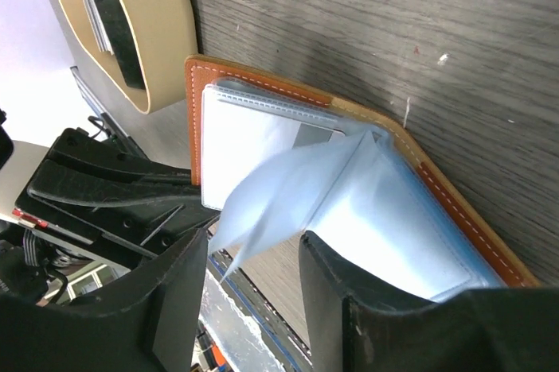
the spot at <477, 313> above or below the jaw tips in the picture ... below
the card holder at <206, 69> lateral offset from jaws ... left by 0.016 m
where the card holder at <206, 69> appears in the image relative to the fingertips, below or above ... above
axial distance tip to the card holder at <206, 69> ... 0.039 m
